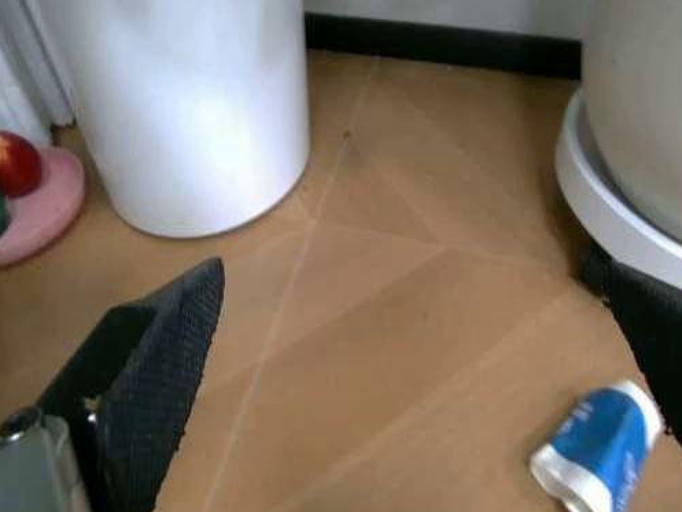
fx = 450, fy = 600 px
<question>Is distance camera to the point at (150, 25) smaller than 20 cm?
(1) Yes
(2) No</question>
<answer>2</answer>
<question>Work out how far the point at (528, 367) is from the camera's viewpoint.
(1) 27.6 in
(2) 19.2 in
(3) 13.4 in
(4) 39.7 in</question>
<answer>2</answer>
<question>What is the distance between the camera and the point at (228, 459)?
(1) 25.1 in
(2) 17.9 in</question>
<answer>2</answer>
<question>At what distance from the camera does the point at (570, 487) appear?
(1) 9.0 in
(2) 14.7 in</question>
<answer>2</answer>
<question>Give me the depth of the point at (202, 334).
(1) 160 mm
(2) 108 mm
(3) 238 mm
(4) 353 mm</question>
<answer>2</answer>
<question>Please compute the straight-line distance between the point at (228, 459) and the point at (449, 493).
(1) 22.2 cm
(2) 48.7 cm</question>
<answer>1</answer>
